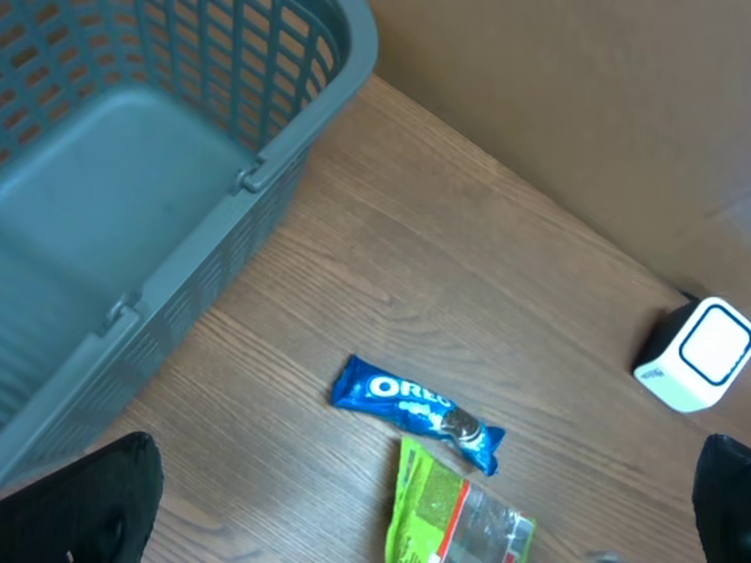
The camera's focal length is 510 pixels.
### The gripper tips — how far from the blue packet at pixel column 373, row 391, in centimetres? Number only.
43.0

